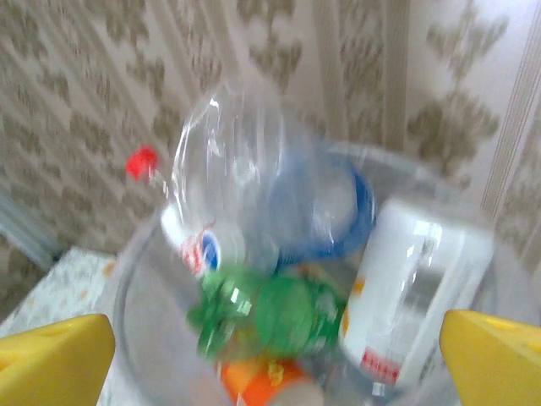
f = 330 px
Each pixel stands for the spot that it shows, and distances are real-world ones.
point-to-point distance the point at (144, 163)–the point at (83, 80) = 17.8 cm.
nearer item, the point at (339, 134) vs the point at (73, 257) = The point at (339, 134).
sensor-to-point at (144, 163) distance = 27.3 cm.
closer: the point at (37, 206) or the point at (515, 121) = The point at (515, 121).
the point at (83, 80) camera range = 36.8 cm.
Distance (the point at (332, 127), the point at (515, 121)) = 14.4 cm.
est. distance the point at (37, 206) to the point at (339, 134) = 62.9 cm.
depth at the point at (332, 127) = 31.0 cm.
